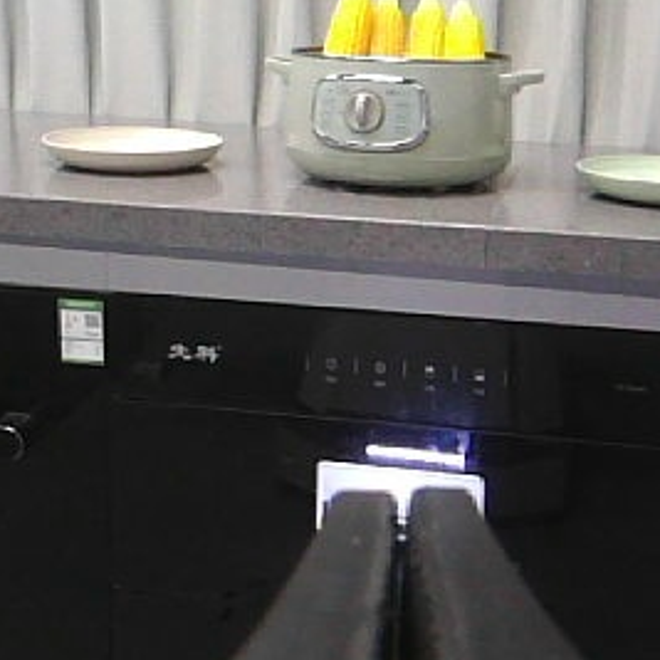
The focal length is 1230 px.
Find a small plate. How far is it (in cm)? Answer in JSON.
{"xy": [95, 149], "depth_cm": 138.8}
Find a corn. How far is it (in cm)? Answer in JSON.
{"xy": [423, 13], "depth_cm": 138.0}
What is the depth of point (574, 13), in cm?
163.9
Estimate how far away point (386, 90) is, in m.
1.191
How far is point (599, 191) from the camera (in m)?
1.245
